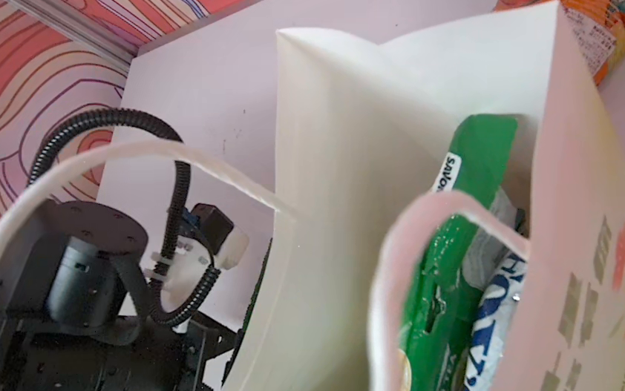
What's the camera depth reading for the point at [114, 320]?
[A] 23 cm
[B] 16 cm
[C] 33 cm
C
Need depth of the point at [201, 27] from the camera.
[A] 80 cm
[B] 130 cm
A
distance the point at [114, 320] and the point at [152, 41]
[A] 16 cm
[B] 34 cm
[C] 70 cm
C
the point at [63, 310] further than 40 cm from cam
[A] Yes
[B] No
B
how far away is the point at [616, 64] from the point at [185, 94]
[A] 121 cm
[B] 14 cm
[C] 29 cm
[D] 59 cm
D
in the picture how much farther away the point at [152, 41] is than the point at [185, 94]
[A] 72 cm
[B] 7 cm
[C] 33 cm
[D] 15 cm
D
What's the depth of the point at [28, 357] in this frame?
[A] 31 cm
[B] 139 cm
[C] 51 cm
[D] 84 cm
A
